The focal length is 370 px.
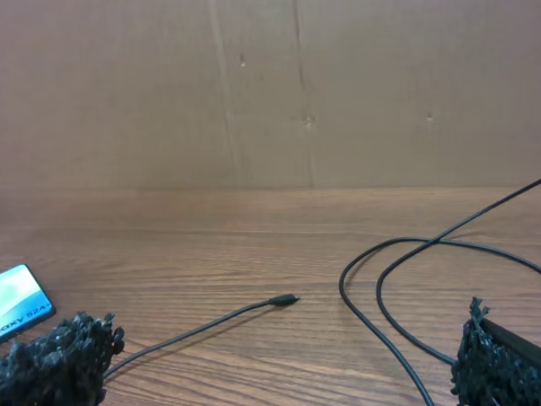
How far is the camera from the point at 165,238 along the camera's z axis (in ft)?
1.861

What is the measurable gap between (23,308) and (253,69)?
1.525ft

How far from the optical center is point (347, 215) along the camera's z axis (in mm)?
541

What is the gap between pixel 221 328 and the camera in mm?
370

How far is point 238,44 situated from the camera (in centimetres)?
59.9

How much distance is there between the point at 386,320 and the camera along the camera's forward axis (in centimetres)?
34.3

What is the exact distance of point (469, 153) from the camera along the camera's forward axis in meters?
0.549

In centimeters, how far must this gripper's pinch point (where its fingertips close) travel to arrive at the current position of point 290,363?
24.6

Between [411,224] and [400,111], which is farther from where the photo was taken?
[400,111]

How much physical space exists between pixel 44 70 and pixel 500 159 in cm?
85.2

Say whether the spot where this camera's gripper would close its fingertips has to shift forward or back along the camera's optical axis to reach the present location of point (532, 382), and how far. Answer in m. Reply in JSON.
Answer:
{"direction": "back", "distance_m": 0.028}

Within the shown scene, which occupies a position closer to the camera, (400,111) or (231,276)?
(231,276)

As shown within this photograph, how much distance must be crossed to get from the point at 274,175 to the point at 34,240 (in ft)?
1.394

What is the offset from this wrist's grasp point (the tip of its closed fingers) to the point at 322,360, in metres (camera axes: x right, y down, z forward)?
(0.041, 0.102, 0.220)

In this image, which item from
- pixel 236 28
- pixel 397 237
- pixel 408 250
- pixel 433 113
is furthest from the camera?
pixel 236 28

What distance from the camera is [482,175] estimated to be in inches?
21.84

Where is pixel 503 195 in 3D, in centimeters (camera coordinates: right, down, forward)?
(34.5, -1.1, 52.3)

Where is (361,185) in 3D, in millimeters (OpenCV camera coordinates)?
(158, -30, 628)

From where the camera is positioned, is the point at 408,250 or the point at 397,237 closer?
the point at 408,250

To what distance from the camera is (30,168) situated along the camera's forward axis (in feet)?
2.872

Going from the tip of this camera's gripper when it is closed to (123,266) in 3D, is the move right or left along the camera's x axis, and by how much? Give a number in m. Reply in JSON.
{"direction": "left", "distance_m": 0.205}

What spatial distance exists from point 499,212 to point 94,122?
74.9cm

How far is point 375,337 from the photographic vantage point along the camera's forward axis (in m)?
0.327

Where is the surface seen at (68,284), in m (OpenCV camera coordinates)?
(-0.264, 0.107, 0.490)

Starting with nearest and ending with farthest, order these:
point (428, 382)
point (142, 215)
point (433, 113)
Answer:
point (428, 382)
point (433, 113)
point (142, 215)

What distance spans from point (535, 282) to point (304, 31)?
1.487ft

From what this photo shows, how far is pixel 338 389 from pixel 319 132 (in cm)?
42.4
